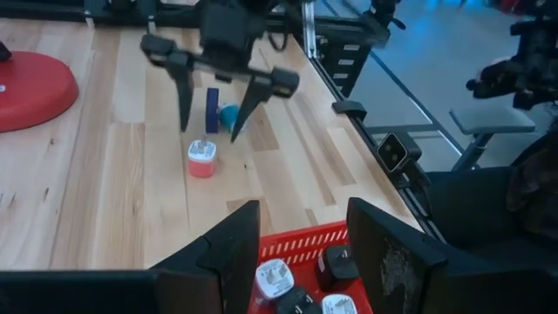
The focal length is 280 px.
Lateral offset, tool tip to the black plug block at column 336, row 266? (in centimeters) Reply in plain English.
4.0 cm right to line up with the black plug block at column 336, row 266.

Report the depth value at the red tray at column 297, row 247. (in centimeters) Reply in plain English.
It's 26.6 cm away.

How much approach distance remains between the fingertips and the black plug block at column 336, row 266? (in centimeters) Reply in plain English.
11.2 cm from the fingertips.

